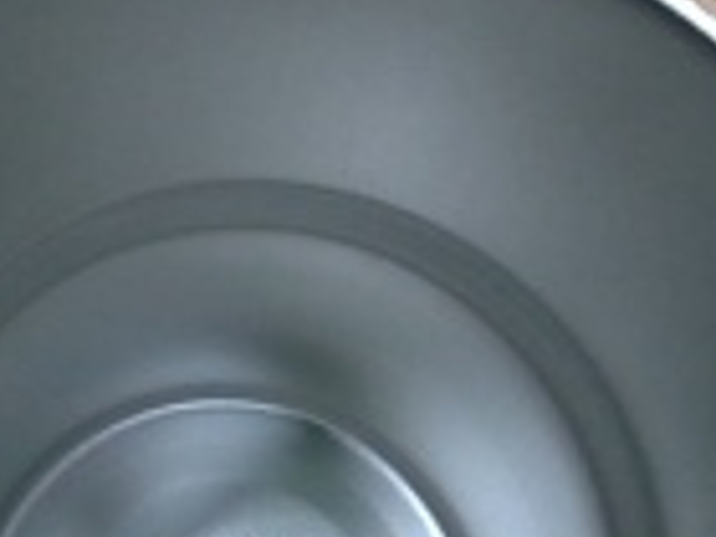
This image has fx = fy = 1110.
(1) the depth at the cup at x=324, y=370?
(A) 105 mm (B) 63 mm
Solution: A
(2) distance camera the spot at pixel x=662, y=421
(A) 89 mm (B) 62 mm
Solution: A
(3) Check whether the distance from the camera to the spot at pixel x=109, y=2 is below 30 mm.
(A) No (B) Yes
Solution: A
